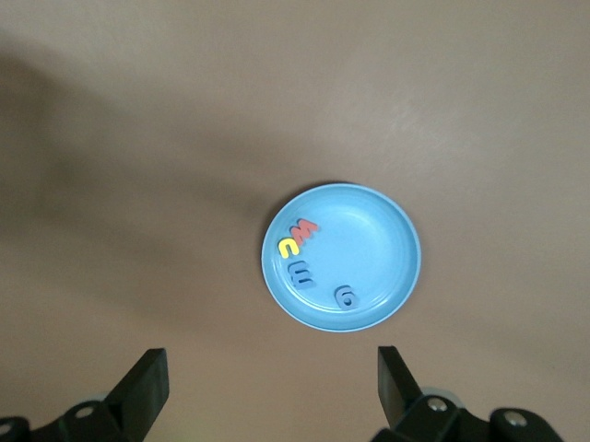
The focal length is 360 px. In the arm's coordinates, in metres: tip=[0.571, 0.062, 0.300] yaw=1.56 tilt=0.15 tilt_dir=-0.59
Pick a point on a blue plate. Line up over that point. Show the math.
Blue plate: pixel (341, 248)
Going straight down, the gripper lands at: (305, 213)
Gap right in the image ≈ 0.046 m
Gap up in the image ≈ -0.047 m
Image right, in the arm's axes = (cos(yaw), sin(yaw)) = (cos(1.56), sin(1.56)) = (0.011, 1.000)
Image up, in the arm's axes = (-sin(yaw), cos(yaw)) = (-1.000, 0.011)
Move = gap right × image right + gap up × image up = 0.046 × (0.011, 1.000) + (-0.047) × (-1.000, 0.011) = (0.048, 0.045) m
Target = tip + move = (0.571, 0.062) + (0.048, 0.045) = (0.619, 0.107) m
Distance to move = √(0.048² + 0.045²) = 0.066 m
Already lined up (within 0.02 m)? 0.066 ≥ 0.02, so no
